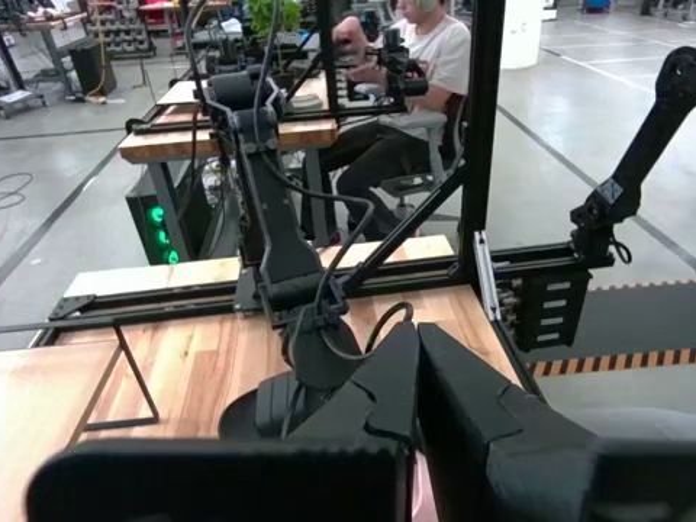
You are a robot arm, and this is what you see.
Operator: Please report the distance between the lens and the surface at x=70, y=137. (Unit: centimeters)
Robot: Roughly 469.2 cm from the viewpoint.
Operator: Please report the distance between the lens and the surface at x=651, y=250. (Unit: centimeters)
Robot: Roughly 248.4 cm from the viewpoint.
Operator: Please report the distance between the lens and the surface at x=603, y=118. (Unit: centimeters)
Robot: Roughly 410.9 cm from the viewpoint.
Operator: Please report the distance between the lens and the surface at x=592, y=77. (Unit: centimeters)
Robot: Roughly 506.7 cm from the viewpoint.
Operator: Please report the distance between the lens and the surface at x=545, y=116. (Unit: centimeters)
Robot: Roughly 424.3 cm from the viewpoint.
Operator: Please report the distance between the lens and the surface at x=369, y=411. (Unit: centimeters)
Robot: Roughly 6.5 cm from the viewpoint.
